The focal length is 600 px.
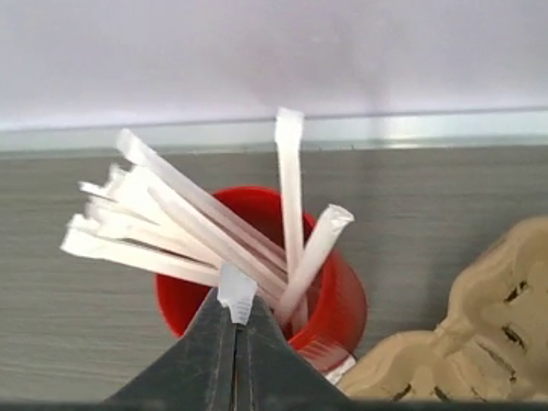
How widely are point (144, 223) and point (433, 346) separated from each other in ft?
0.67

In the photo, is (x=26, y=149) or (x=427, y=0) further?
(x=26, y=149)

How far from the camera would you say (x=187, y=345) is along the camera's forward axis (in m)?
0.10

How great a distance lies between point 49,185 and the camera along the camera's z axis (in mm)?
591

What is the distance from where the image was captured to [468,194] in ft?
1.55

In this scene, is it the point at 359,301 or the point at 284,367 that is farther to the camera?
the point at 359,301

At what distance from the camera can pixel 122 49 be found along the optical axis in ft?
1.55

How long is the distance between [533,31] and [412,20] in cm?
7.9

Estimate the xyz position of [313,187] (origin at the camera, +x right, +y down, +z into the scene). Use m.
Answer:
(0.033, -0.015, 0.511)

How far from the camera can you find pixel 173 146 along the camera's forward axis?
0.57 metres

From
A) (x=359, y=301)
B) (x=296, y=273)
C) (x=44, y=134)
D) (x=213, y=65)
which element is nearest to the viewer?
(x=296, y=273)

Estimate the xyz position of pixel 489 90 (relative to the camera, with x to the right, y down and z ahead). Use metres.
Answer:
(0.168, -0.090, 0.478)

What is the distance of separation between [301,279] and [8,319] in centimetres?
35.3

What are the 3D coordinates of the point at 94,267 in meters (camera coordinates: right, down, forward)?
(-0.167, 0.058, 0.546)

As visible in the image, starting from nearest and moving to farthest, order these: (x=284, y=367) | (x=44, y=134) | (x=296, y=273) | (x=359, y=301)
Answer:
1. (x=284, y=367)
2. (x=296, y=273)
3. (x=359, y=301)
4. (x=44, y=134)

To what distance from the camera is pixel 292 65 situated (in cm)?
47.4

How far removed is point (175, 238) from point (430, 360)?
0.626 ft

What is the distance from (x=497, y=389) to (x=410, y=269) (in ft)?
0.41

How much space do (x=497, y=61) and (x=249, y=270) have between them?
238 millimetres

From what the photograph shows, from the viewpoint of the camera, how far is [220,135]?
1.834ft

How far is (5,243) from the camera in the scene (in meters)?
0.58

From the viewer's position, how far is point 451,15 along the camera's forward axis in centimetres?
39.8
